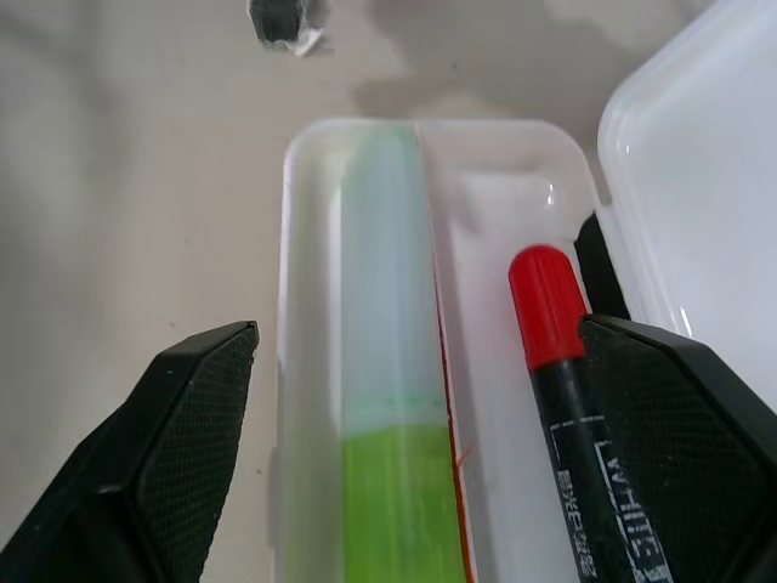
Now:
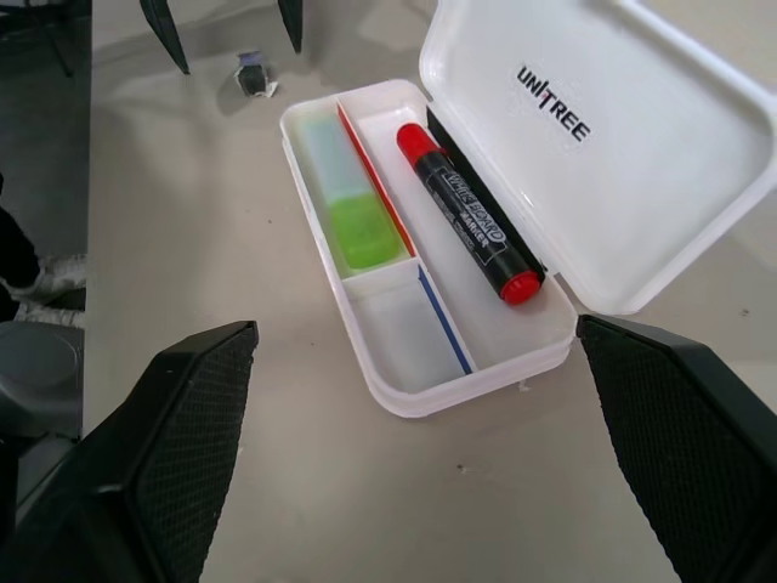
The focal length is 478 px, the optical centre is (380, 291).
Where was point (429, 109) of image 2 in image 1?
[595, 219]
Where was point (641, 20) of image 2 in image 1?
out of view
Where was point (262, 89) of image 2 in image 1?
[291, 37]
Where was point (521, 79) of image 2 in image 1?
out of view
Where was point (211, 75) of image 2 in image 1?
out of view
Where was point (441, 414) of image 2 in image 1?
out of view
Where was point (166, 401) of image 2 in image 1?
on the gripper
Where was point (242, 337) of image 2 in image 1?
on the gripper
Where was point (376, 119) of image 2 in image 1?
[481, 187]
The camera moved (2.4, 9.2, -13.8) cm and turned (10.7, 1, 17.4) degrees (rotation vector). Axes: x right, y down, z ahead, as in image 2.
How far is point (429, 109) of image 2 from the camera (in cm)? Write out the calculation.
Same point in image 1: (595, 219)
Lens distortion: small
With the camera's turn undone = (595, 219) rotated by (-10.7, -1, -17.4) degrees = (563, 250)
Parallax in y = 250 - 109 = 141 px
Pixels from centre = 250 - 291 = -41 px
Depth = (focal length * move down - pixels from centre * move ahead) / parallax = (478 * 9.2 - (-41) * (-13.8)) / 141 = (4397.6 - 565.8) / 141 = 3831.8 / 141 = 27.2 cm
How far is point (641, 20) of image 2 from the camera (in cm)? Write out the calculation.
Same point in image 1: out of view, so can't triangulate
Estimated depth ~ 16.4 cm
